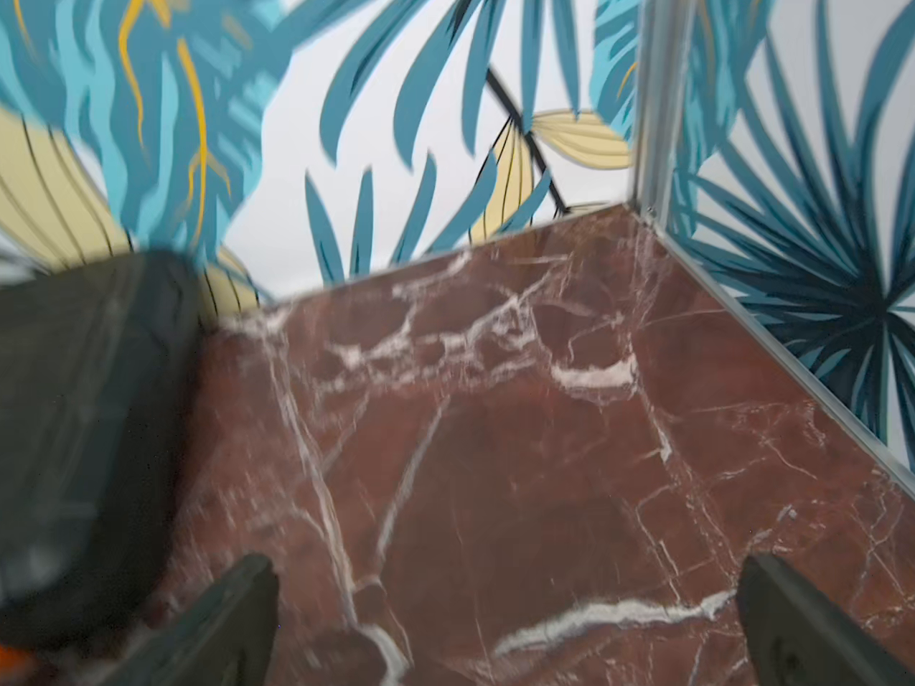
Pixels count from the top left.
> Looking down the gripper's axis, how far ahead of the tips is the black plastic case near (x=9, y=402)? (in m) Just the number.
0.171
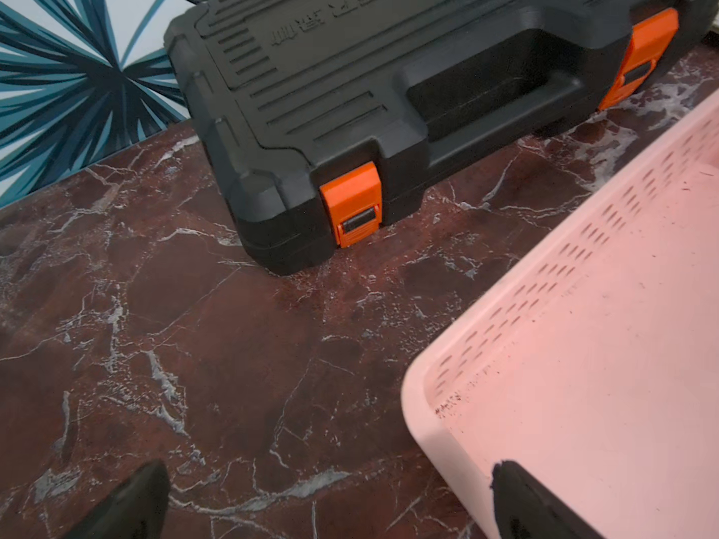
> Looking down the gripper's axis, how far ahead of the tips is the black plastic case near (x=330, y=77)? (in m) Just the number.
0.207
